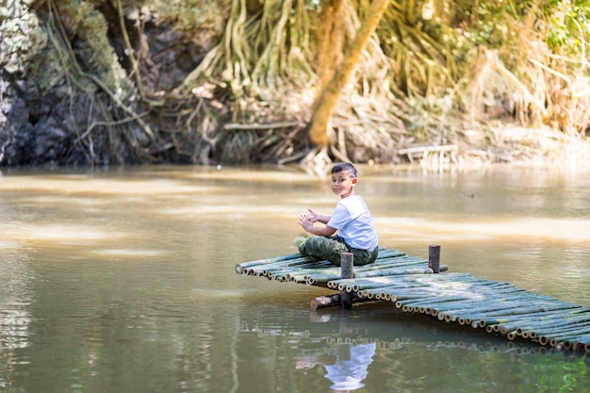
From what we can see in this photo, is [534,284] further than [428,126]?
No

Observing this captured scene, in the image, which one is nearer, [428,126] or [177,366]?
[177,366]

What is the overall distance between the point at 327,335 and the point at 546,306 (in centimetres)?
139

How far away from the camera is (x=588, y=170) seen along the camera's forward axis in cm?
3663

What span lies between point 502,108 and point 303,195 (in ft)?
69.4

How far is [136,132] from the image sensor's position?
3837cm

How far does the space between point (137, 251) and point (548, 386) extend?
25.6ft

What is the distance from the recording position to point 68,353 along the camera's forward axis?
9697 millimetres

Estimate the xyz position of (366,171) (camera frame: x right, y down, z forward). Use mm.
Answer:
(1347, -464, 34004)

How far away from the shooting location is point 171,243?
56.0ft

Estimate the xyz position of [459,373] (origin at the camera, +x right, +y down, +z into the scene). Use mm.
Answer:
(843, 909, 9210)

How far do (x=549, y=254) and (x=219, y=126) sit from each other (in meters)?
23.0

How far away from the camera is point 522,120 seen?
146ft

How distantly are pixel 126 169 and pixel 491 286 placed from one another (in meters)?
23.2

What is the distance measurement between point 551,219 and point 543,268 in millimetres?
6363

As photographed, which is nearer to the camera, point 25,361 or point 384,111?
point 25,361

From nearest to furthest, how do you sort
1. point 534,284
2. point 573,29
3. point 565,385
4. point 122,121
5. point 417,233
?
point 565,385 < point 534,284 < point 417,233 < point 573,29 < point 122,121

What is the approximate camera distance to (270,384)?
28.9ft

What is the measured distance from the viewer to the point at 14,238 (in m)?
17.3

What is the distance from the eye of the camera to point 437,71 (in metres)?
43.4

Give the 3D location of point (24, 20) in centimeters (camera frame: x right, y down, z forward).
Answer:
(-525, -343, 3495)

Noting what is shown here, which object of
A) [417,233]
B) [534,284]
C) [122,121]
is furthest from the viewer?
[122,121]

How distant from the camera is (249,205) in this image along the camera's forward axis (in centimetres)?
2298
